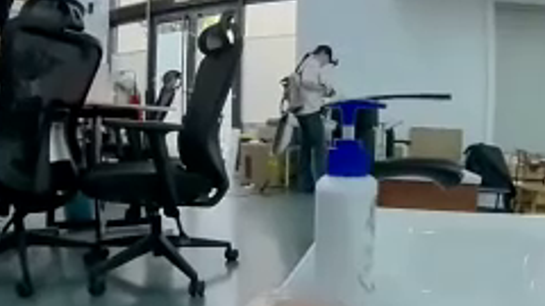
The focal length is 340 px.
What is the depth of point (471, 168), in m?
3.534
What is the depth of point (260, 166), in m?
3.697
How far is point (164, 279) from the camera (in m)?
1.394
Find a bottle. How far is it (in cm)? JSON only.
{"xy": [346, 200], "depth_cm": 22.7}
